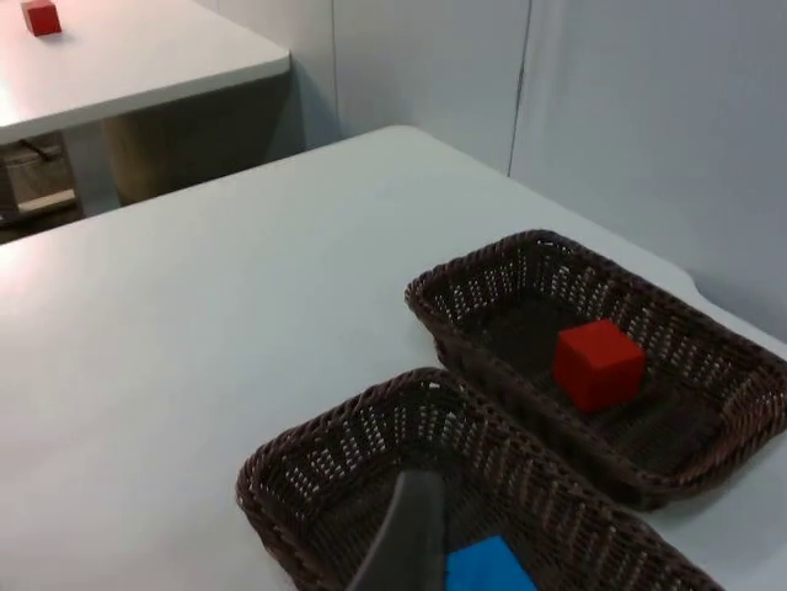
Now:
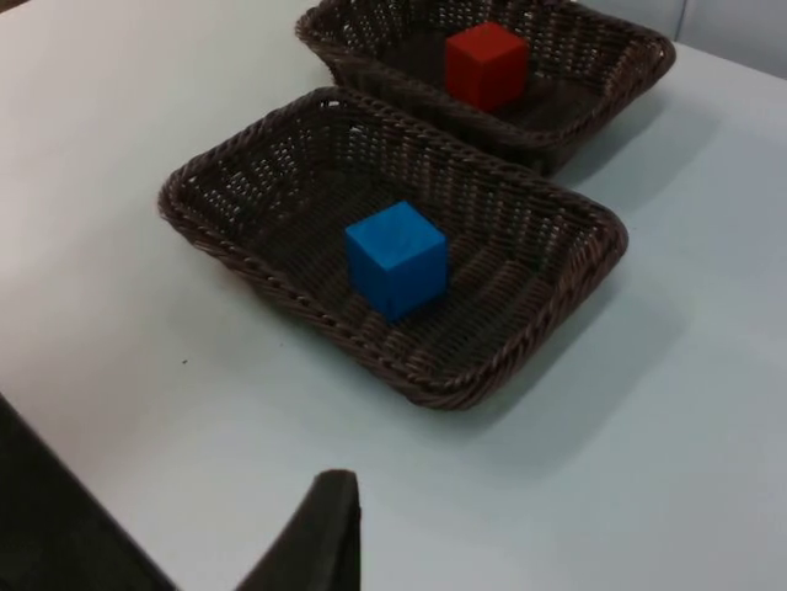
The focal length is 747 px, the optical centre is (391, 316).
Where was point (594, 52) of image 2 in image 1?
[716, 366]
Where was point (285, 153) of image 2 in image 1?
[376, 430]
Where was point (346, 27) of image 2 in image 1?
[456, 292]
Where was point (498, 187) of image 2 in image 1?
[606, 531]
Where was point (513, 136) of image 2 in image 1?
[626, 471]
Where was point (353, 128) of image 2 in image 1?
[450, 414]
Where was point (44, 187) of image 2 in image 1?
[127, 415]
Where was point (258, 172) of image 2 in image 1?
[345, 450]
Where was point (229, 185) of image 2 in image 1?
[313, 462]
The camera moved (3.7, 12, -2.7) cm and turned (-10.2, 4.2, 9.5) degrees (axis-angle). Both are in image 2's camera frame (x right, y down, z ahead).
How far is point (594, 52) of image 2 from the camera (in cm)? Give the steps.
Same point in image 1: (716, 366)
Lens distortion: small
Corrected for the turn = (716, 366) rotated by (10.2, -4.2, -9.5) degrees = (649, 185)
Shift in y = 185 - 52 = 133 px
Pixels from centre = 185 - 316 = -131 px
Depth = (focal length * move down - pixels from centre * move ahead) / shift = (747 * 12 - (-131) * (-2.7)) / 133 = (8964 - 353.7) / 133 = 8610.3 / 133 = 64.7 cm
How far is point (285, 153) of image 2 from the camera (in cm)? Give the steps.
Same point in image 1: (376, 430)
Lens distortion: small
Corrected for the turn = (376, 430) rotated by (10.2, -4.2, -9.5) degrees = (330, 302)
Shift in y = 302 - 153 = 149 px
Pixels from centre = 302 - 316 = -14 px
Depth = (focal length * move down - pixels from centre * move ahead) / shift = (747 * 12 - (-14) * (-2.7)) / 149 = (8964 - 37.8) / 149 = 8926.2 / 149 = 59.9 cm
